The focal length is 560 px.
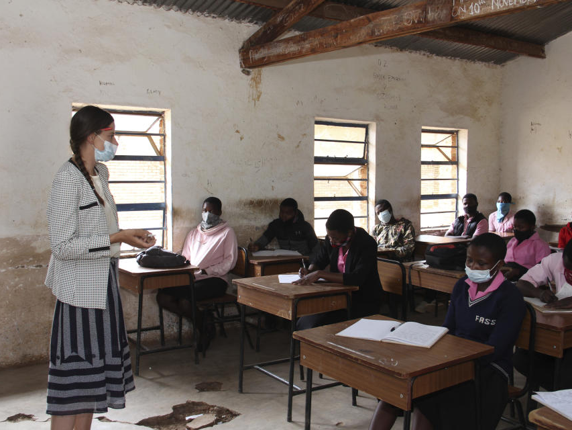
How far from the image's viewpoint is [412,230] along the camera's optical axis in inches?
248

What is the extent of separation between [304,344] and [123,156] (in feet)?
10.7

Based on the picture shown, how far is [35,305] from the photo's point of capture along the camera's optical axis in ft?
15.5

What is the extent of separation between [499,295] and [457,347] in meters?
0.46

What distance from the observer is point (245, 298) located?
3.94 metres

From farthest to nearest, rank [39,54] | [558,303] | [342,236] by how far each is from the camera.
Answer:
1. [39,54]
2. [342,236]
3. [558,303]

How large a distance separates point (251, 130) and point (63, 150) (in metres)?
1.87

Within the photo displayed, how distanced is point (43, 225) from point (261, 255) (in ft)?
6.40

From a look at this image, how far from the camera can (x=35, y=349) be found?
4.72 metres

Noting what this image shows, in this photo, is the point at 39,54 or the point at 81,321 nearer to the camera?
the point at 81,321

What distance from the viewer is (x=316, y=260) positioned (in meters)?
4.25

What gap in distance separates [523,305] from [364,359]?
3.09 feet

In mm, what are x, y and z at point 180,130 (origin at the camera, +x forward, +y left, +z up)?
(5348, 1004, 804)

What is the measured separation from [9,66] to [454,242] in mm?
4652

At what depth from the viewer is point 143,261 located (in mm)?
4609

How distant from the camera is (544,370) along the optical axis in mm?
3090

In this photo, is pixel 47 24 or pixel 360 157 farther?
pixel 360 157

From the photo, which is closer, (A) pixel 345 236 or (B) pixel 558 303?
(B) pixel 558 303

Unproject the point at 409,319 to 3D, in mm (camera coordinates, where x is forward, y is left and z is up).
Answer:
(5941, -1321, -1116)

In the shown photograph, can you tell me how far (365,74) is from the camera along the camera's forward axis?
6.59 meters

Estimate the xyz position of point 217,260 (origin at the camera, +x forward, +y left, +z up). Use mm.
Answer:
(5215, 637, -422)

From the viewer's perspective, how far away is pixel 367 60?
659 centimetres

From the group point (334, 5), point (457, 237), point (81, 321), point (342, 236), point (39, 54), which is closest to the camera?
point (81, 321)
